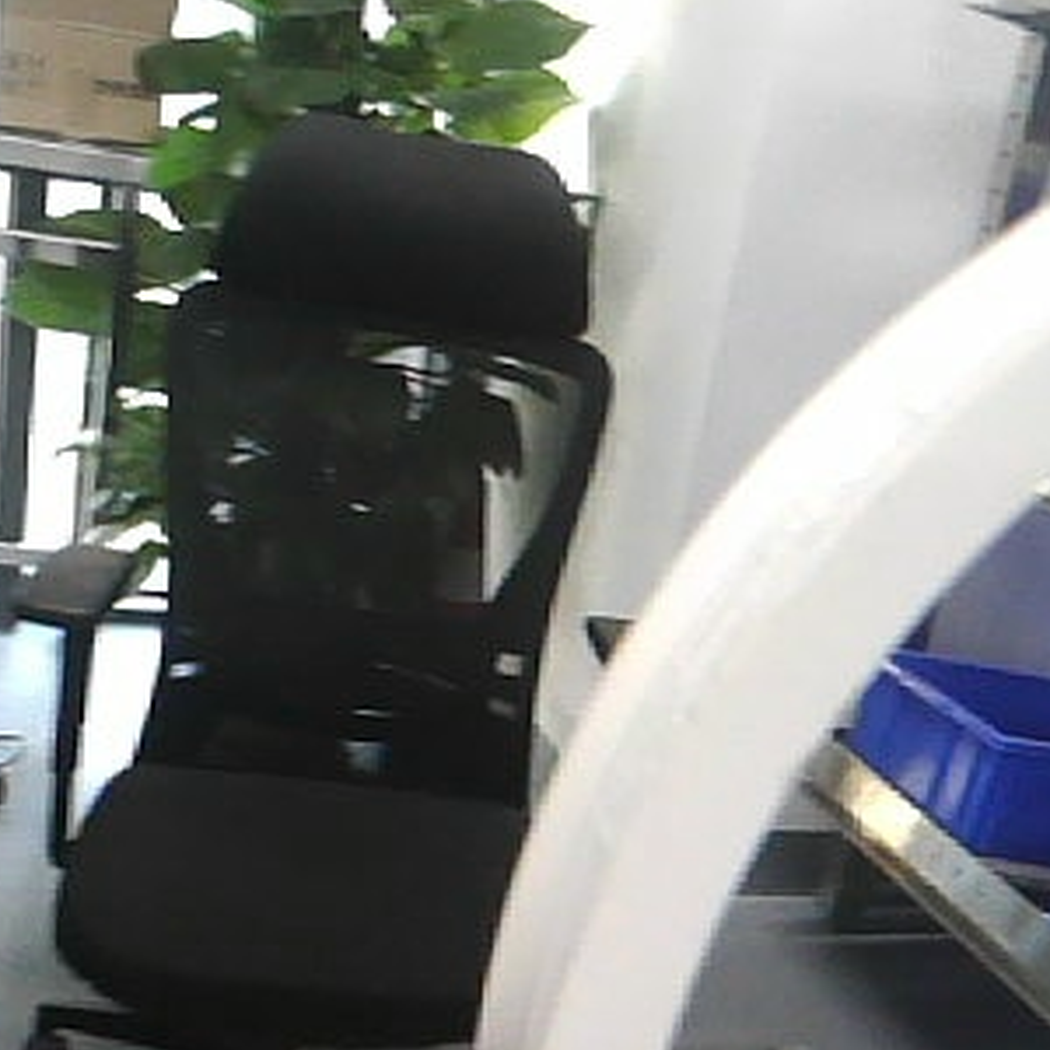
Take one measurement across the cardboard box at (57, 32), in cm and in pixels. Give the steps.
Actual size ≈ 19.9 cm
Edges: (0, 24), (142, 45)
Apparent size = √((142 − 0)² + (45 − 24)²) = 144 px
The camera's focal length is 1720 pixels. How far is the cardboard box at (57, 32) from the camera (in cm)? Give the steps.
Depth = focal length × actual size / apparent size = 1720 × 19.9 / 144 = 237.7 cm
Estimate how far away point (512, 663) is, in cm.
186.3
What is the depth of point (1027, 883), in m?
1.997
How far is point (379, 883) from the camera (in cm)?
165.8
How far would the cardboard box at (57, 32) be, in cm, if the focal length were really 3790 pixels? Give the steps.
Depth = focal length × actual size / apparent size = 3790 × 19.9 / 144 = 523.8 cm
